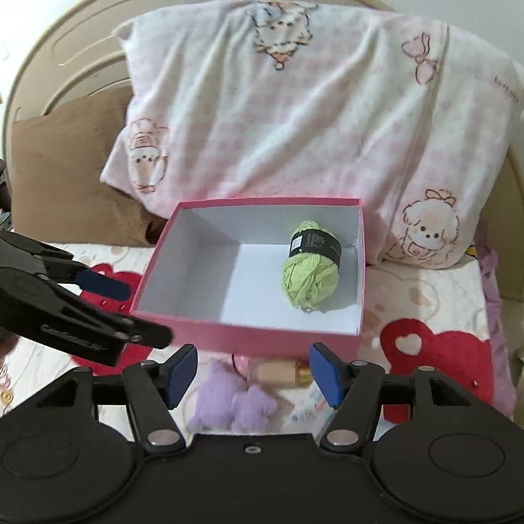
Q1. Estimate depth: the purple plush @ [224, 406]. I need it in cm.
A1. Around 34 cm

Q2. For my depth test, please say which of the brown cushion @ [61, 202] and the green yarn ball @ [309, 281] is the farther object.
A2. The brown cushion

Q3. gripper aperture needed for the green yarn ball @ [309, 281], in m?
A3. Around 0.07 m

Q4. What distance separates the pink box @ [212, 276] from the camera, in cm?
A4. Around 51 cm

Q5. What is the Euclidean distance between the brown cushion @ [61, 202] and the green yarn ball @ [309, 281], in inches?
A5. Around 24 in

